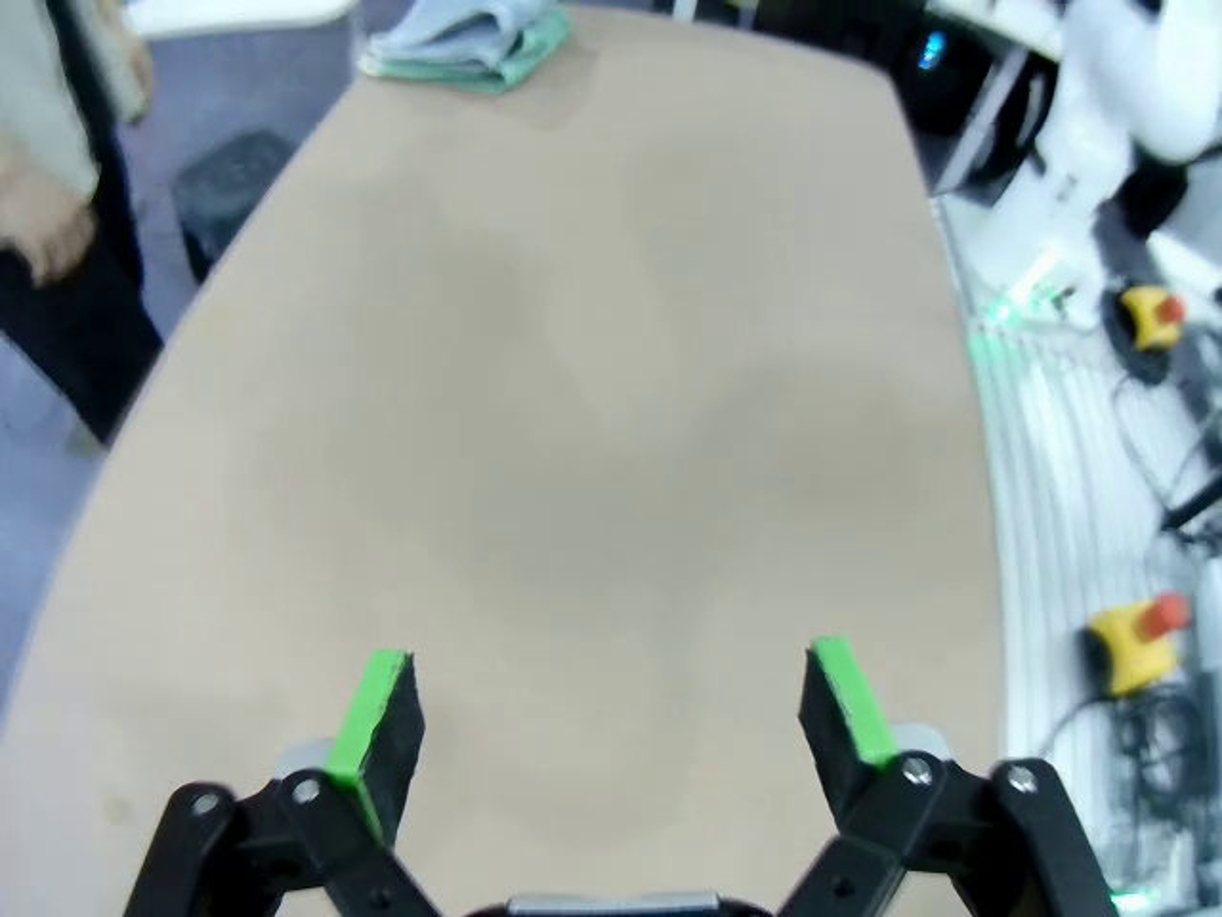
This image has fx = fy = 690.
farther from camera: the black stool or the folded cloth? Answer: black stool
